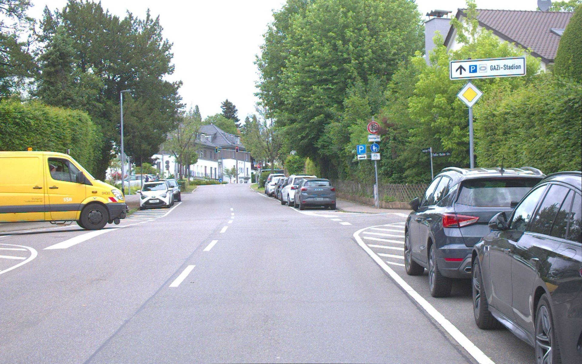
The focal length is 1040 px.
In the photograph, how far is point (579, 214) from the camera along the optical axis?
7.09 metres

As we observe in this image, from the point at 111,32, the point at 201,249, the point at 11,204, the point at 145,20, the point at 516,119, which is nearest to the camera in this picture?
the point at 201,249

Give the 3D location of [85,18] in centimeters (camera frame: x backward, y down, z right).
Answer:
(-6144, -941, -1208)

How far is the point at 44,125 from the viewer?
42.8 meters

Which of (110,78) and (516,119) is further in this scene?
(110,78)

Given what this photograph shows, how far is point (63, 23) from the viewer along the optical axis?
200ft

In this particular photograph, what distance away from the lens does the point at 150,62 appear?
6117cm

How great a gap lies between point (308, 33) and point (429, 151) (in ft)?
70.9

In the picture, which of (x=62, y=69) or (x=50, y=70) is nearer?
(x=62, y=69)

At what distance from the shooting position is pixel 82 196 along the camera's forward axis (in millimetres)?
29653

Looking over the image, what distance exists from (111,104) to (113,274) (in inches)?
1788

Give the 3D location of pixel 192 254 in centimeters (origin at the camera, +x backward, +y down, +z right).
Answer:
(-1898, 137, -176)

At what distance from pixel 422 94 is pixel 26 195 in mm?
23415

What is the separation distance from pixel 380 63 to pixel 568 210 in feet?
187

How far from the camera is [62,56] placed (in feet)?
180

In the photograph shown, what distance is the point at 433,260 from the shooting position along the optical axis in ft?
42.3

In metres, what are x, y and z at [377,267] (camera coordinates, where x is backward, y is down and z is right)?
(-16.22, 1.38, 1.38)

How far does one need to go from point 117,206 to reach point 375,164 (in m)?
24.0

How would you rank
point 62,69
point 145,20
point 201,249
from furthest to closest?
point 145,20, point 62,69, point 201,249

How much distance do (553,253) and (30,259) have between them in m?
13.5

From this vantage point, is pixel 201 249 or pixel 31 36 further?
pixel 31 36

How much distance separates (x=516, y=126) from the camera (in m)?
23.0

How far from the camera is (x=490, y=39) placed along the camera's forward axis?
149ft
